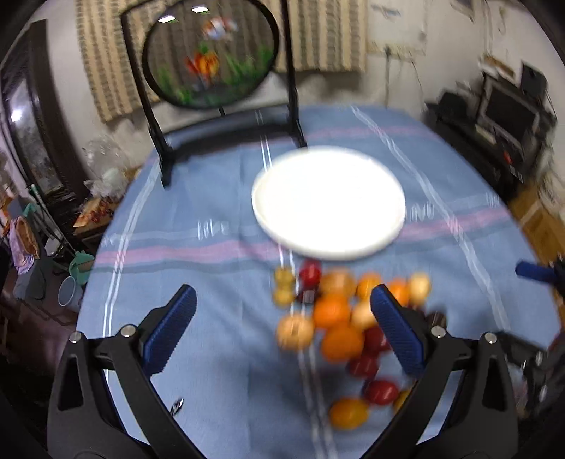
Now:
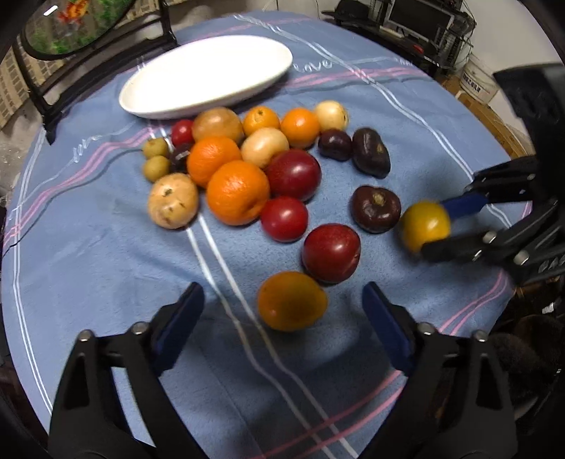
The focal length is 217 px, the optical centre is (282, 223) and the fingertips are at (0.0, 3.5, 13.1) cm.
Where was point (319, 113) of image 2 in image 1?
[412, 288]
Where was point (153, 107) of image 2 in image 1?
[285, 234]
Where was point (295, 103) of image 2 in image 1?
[397, 264]
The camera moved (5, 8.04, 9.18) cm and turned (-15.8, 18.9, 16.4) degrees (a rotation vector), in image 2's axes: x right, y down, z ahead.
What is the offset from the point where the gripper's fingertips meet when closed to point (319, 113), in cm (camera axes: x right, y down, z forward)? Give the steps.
Match in image 1: (412, 288)
Lens distortion: too large to triangulate
Depth ≈ 19.0 cm
Right of the camera ≈ 3.6 cm
Down from the camera ≈ -10.8 cm
Offset = (right, down, depth) - fingertips = (3.6, -10.8, 19.0) - (0.0, 3.5, 13.1) = (3.6, -14.3, 5.9) cm
Would the fingertips close on that exact spot? no
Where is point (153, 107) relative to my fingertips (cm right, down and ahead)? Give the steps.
Match in image 1: (285, 234)
Lens distortion: too large to triangulate
Depth ≈ 22.0 cm
Right of the camera ≈ -17.1 cm
Down from the camera ≈ -15.4 cm
Offset = (right, down, depth) - fingertips = (-17.1, -15.4, 22.0) - (0.0, 3.5, 13.1) = (-17.1, -18.9, 8.9) cm
Would the fingertips close on that exact spot? no
